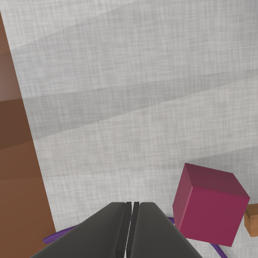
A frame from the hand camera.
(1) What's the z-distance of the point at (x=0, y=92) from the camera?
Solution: ~24.7 cm
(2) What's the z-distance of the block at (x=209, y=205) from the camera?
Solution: ~20.1 cm
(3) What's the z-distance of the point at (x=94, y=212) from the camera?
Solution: ~27.1 cm
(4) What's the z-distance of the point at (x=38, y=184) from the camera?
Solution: ~26.9 cm
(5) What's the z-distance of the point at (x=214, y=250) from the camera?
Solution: ~27.0 cm
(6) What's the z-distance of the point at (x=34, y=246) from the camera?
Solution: ~29.0 cm
